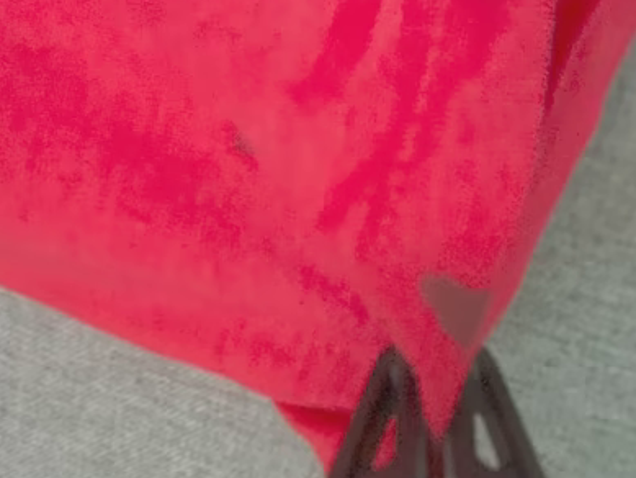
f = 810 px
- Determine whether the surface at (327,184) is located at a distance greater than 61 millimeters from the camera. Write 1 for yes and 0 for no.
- 1
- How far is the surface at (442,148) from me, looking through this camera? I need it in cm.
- roughly 11.2 centimeters
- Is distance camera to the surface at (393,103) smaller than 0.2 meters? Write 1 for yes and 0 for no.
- 1
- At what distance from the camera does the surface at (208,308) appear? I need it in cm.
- roughly 13.3 centimeters
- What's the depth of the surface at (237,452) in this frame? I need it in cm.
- roughly 14.0 centimeters
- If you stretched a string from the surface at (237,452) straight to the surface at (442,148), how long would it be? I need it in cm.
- roughly 6.6 centimeters
